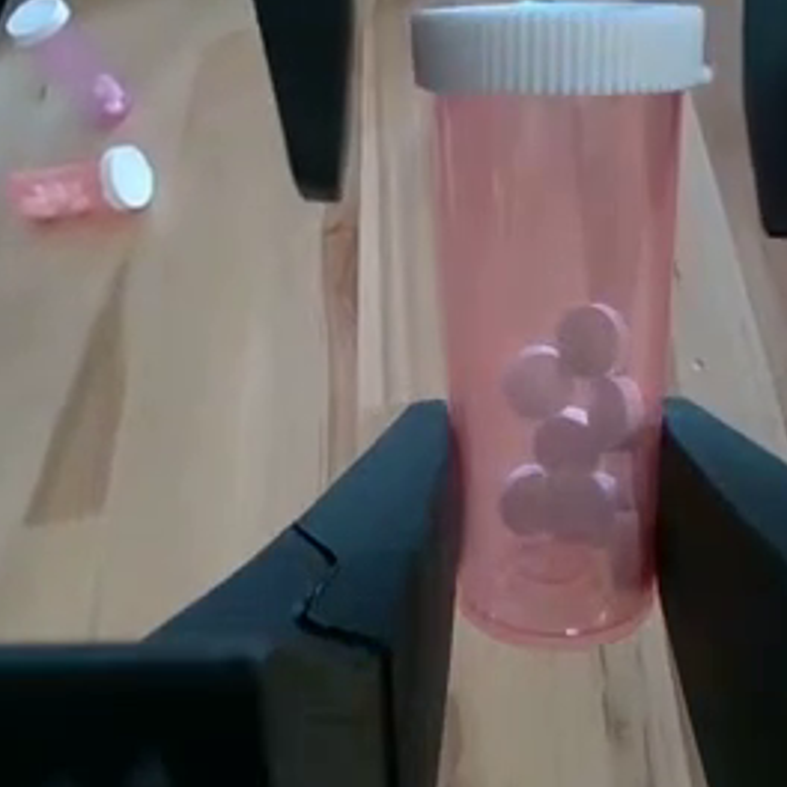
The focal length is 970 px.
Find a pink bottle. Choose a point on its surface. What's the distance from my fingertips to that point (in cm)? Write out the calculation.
Where the fingertips would meet: at (558, 440), depth ≈ 10.9 cm
Pink bottle: at (555, 78), depth ≈ 8.3 cm
Forward = object depth − fingertip depth = 8.3 − 10.9 = -2.6 cm
Right of the fingertips ≈ -0.3 cm
Down from the fingertips ≈ -3.5 cm
Distance = √(forward² + right² + down²) = √((-2.6)² + (-0.3)² + (-3.5)²) = 4.4 cm
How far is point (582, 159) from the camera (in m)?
0.086
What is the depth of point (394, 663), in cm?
6.1
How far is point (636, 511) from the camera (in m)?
0.097
